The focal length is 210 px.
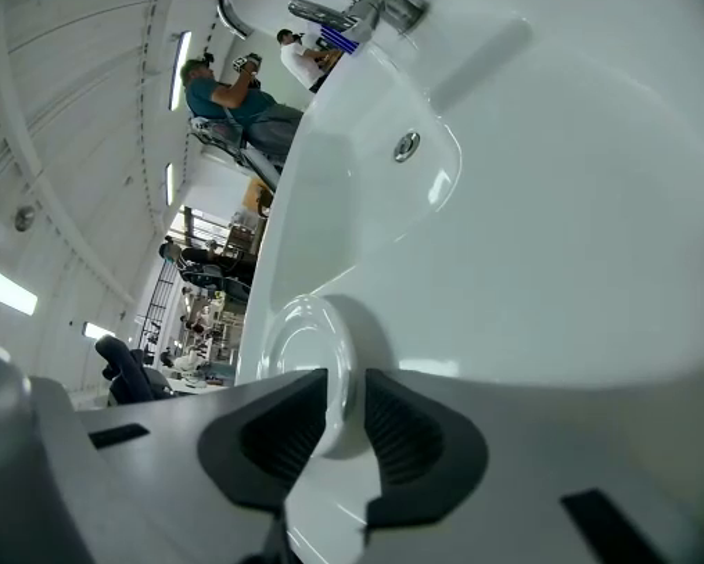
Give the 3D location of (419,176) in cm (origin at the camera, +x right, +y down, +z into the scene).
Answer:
(11.2, -17.2, 31.3)

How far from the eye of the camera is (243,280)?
225.0 centimetres

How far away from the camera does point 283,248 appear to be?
38.8 cm

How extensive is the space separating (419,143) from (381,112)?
0.768ft

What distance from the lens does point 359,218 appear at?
1.405 feet

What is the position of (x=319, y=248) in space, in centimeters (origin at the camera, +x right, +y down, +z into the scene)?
(-6.4, -6.5, 40.3)

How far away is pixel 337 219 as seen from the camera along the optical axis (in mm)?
445

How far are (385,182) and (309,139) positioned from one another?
1.203 feet

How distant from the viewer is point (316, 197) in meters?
0.46

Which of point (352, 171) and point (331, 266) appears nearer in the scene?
point (331, 266)

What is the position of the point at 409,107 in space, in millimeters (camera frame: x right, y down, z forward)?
(127, -369, 355)

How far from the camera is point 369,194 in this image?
16.77 inches

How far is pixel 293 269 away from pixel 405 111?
16.32 inches

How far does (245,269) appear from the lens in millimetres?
2321

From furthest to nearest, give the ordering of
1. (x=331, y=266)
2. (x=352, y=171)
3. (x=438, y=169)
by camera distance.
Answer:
(x=352, y=171), (x=331, y=266), (x=438, y=169)

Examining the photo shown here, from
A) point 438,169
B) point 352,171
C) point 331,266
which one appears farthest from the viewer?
point 352,171

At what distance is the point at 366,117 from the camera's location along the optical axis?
508 mm

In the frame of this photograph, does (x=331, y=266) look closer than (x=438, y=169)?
No

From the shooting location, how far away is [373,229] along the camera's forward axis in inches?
15.25

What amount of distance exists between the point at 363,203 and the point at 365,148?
181mm

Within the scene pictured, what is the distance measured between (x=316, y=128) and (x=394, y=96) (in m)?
0.29

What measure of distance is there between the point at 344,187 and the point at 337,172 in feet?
0.21
